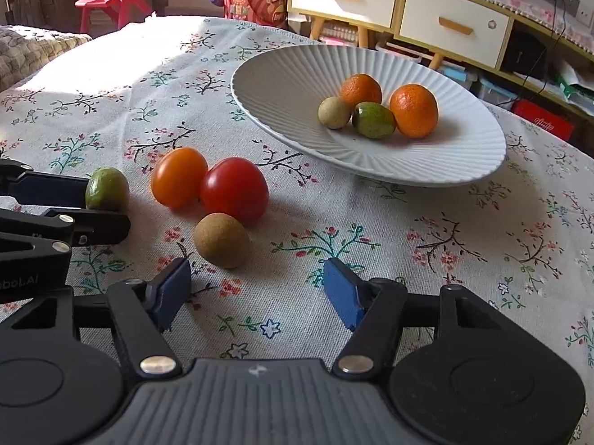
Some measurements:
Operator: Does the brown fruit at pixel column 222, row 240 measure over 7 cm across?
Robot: No
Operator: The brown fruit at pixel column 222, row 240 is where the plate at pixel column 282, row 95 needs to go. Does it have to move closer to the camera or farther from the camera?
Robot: closer
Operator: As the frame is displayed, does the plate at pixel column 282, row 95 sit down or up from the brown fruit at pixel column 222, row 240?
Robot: up
